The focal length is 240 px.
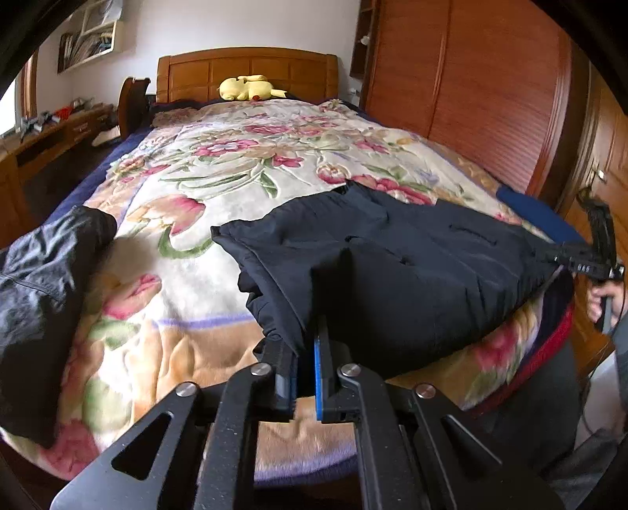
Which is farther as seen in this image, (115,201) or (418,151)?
(418,151)

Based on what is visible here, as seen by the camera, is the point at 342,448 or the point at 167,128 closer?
the point at 342,448

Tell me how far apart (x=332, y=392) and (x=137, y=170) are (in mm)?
718

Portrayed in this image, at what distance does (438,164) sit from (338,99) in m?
1.191

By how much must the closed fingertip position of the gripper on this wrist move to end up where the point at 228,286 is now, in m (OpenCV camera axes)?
(-0.086, -0.011, 0.123)

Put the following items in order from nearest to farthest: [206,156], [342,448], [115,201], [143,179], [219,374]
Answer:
[342,448], [219,374], [115,201], [143,179], [206,156]

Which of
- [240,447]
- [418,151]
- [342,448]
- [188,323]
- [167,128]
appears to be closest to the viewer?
[240,447]

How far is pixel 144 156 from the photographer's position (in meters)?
0.589

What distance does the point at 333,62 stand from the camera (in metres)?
1.439

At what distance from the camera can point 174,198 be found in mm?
396

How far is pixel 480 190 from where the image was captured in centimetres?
58.8

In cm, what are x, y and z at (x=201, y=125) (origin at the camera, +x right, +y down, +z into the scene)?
(-49.6, -64.6, 92.1)

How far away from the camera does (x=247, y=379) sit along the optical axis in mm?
69

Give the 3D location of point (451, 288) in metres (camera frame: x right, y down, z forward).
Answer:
(0.121, 0.021, 0.178)

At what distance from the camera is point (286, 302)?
0.121 meters

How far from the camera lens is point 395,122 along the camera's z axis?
124.5 cm

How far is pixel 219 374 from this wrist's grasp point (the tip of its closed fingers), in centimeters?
8.9

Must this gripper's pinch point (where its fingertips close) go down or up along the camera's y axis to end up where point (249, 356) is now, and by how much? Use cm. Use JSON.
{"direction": "down", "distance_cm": 4.1}

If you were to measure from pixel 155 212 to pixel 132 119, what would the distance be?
3.330ft

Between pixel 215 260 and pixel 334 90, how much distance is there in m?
1.922

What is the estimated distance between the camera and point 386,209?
34.2cm

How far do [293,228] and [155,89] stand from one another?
183.1cm

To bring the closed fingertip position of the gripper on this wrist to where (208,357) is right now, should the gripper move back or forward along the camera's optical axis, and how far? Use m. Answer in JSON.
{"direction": "forward", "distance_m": 0.043}

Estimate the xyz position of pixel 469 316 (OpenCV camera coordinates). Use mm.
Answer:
(135, 44, 168)

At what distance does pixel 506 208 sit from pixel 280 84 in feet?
5.468

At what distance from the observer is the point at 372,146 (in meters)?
0.771

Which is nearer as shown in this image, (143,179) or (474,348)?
(474,348)
